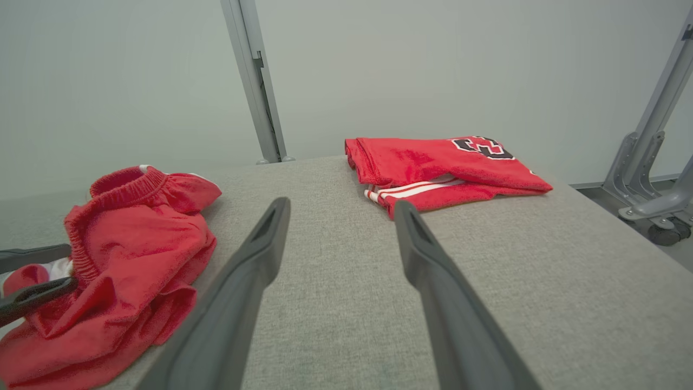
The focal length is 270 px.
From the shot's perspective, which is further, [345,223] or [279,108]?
[279,108]

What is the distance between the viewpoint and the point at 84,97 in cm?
59.5

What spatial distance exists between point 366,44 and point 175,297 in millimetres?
583

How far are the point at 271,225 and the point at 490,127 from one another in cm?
75.4

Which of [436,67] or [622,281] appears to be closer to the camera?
[622,281]

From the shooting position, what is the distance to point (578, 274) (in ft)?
0.647

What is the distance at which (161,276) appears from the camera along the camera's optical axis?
6.61 inches

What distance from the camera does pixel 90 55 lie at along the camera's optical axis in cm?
55.1

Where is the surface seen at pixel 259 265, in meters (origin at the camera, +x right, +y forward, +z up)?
(-0.025, 0.078, -0.022)

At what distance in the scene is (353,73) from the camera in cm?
60.7

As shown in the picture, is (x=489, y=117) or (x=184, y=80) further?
(x=489, y=117)

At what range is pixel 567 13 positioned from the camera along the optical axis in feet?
1.814

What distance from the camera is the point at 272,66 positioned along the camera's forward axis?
589 mm

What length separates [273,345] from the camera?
0.168 m

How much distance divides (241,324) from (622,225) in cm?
34.7

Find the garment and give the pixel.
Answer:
[136, 238]

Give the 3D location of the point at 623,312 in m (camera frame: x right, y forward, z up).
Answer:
(0.190, 0.168, -0.082)

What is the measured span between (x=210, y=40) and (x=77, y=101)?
367 millimetres
